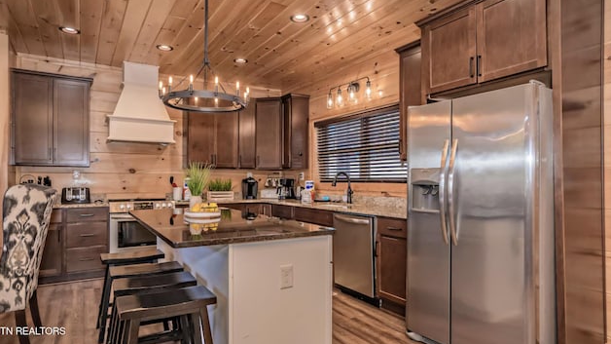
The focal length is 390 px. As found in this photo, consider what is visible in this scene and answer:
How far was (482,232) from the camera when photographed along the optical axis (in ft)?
7.71

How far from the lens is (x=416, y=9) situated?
3130 mm

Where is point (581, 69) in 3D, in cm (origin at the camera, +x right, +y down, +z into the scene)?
(161, -60, 228)

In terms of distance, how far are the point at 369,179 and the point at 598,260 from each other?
244 centimetres

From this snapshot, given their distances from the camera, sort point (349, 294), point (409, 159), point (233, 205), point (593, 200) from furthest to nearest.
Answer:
1. point (233, 205)
2. point (349, 294)
3. point (409, 159)
4. point (593, 200)

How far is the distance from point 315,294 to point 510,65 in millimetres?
1853

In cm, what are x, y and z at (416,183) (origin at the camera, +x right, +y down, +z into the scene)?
(80, 8, 279)

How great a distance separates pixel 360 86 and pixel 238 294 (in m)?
3.27

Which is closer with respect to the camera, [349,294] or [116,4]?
[116,4]

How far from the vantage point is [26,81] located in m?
4.24

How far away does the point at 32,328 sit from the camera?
2.96 meters

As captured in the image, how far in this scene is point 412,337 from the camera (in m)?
2.85

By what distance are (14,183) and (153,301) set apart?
142 inches

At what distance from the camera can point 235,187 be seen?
5.79 metres

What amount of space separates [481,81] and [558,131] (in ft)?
1.98

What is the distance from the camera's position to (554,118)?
2257mm

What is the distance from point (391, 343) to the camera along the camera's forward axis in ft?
9.11

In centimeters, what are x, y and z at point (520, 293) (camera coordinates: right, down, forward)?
(119, 68, 217)

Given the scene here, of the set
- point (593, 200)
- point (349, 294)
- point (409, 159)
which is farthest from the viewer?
point (349, 294)

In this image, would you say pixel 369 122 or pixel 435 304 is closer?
pixel 435 304

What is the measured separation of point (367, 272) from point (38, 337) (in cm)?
261

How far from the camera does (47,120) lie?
14.3ft

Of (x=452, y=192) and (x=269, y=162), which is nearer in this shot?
(x=452, y=192)
